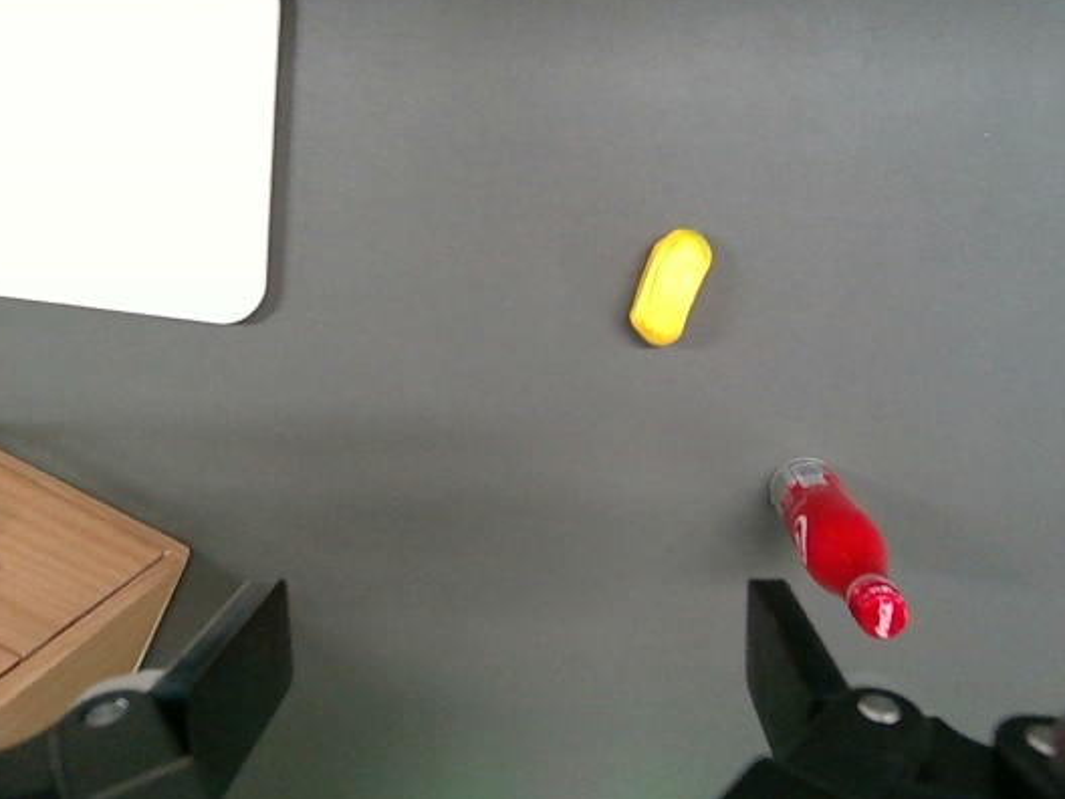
Determine whether the bottle cap at (878,604) is narrower than 0.069 m. Yes or no?
yes
Please tell me the depth of the bottle cap at (878,604) as seen from the camera. In meters, please.
0.412 m
